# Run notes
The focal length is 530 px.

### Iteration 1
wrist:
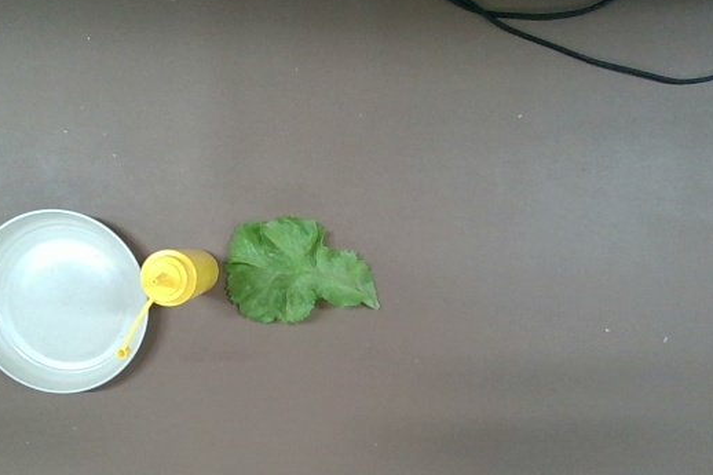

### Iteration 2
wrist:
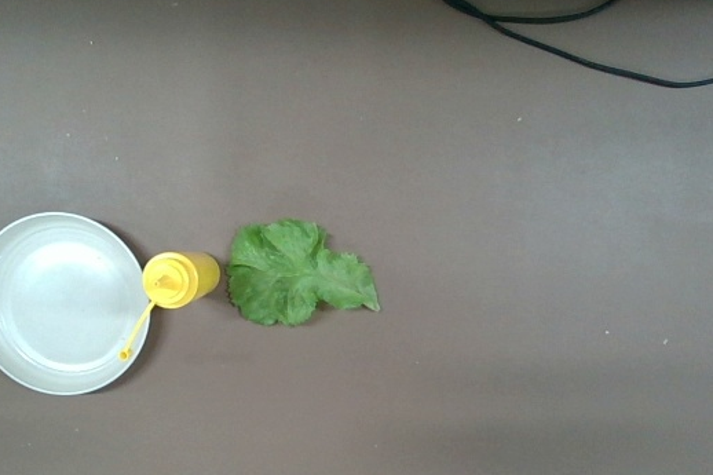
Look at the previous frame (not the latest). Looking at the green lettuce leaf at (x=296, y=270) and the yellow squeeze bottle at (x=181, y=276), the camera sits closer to the yellow squeeze bottle.
